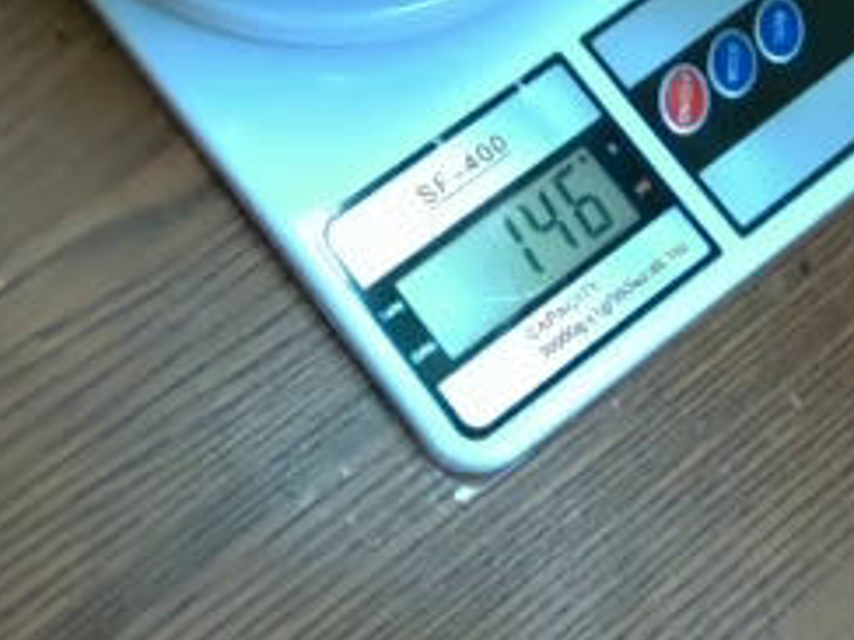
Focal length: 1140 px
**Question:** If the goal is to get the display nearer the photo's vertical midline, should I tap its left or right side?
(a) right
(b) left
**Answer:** a

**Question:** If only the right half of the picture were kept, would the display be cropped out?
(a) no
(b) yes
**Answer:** a

